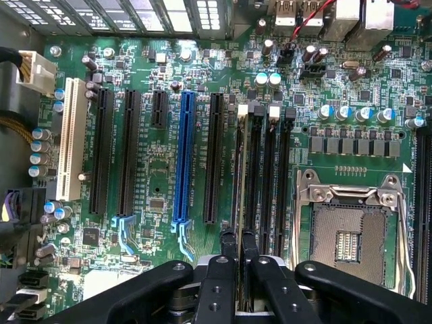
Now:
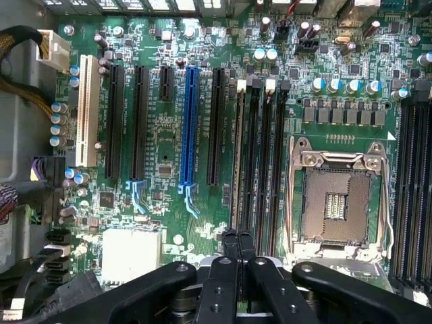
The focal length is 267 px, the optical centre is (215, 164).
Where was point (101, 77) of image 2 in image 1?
[89, 102]
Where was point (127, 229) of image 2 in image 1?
[112, 271]
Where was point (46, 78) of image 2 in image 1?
[28, 102]
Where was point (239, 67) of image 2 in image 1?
[240, 92]
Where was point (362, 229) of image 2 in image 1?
[378, 272]
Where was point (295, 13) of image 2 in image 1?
[299, 36]
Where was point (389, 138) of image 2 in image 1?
[404, 170]
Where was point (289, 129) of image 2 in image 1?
[295, 160]
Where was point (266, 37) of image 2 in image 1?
[268, 60]
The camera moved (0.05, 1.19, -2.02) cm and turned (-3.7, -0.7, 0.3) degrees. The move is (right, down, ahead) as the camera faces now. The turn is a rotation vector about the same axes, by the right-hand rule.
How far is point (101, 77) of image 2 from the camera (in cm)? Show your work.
Same point in image 1: (89, 102)
Lens distortion: small
With the camera's turn undone = (89, 102) rotated by (3.7, 0.7, -0.3) degrees = (90, 85)
Shift in x = 90 − 101 = -11 px
Pixels from centre = 90 − 215 = -125 px
Depth = (focal length × move right − pixels from centre × move ahead) / shift = (267 × 0.05 − (-125) × (-2.02)) / (-11) = (13.35 − 252.5) / (-11) = -239.15 / (-11) = 21.7 cm
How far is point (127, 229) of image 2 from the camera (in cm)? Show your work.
Same point in image 1: (112, 271)
Lens distortion: small
With the camera's turn undone = (112, 271) rotated by (3.7, 0.7, -0.3) degrees = (119, 252)
Shift in y = 252 − 229 = 23 px
Pixels from centre = 252 − 164 = 88 px
Depth = (focal length × move down − pixels from centre × move ahead) / shift = (267 × 1.19 − 88 × (-2.02)) / 23 = (317.73 − (-177.76)) / 23 = 495.49 / 23 = 21.5 cm
